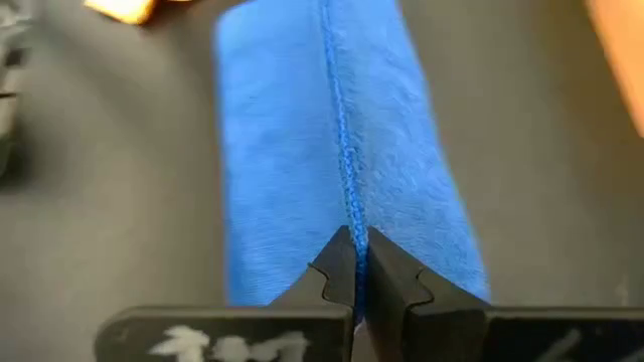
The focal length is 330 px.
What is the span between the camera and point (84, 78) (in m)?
0.321

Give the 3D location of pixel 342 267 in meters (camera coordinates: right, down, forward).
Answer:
(0.004, 0.019, 0.072)

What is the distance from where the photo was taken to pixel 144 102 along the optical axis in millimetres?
290

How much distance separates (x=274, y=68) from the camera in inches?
10.17

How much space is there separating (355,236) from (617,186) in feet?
0.570

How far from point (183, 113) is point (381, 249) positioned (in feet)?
0.801

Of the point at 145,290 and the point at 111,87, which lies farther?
the point at 111,87

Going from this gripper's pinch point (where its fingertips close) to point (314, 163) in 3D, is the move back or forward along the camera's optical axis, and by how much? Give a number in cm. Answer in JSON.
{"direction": "forward", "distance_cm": 11.3}

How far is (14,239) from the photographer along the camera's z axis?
0.275 metres

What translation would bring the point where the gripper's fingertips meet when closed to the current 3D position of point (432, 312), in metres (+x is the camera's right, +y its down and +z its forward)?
(0.007, 0.003, -0.057)

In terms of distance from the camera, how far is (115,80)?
0.309 meters

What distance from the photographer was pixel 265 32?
27.4cm

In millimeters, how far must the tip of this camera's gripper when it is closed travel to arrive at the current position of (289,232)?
106

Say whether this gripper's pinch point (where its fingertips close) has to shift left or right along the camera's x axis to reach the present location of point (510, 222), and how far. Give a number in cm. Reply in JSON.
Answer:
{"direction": "right", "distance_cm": 9.7}

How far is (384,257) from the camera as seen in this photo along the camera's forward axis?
0.078 m

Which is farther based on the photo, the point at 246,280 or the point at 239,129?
the point at 239,129

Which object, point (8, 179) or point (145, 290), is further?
point (8, 179)

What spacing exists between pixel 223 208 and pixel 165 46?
0.600ft

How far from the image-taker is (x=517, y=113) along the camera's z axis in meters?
0.203

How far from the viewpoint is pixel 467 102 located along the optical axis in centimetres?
21.5

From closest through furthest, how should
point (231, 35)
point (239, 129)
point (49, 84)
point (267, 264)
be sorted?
point (267, 264), point (239, 129), point (231, 35), point (49, 84)

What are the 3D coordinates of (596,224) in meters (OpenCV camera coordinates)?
(0.147, 0.023, 0.173)

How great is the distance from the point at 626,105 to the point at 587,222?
0.077 m

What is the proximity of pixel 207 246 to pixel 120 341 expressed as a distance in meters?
0.202

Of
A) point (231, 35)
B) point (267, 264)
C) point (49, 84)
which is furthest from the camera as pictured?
point (49, 84)

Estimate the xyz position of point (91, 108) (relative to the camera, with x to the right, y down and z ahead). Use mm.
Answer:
(-220, -71, 305)

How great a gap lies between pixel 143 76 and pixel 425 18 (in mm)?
253
